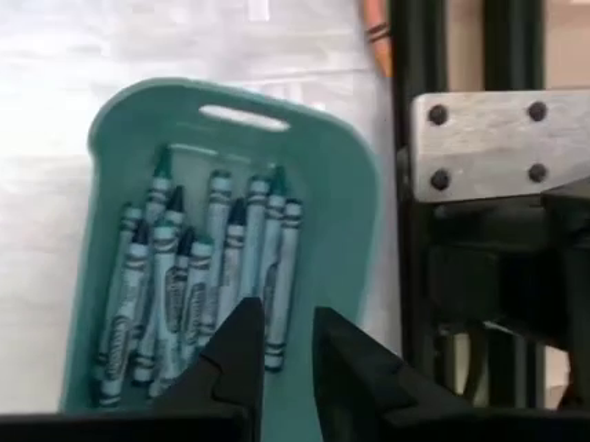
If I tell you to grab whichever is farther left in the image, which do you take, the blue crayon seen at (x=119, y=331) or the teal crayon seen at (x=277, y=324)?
the blue crayon
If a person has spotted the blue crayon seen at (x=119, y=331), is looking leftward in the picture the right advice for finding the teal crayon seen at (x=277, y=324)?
no
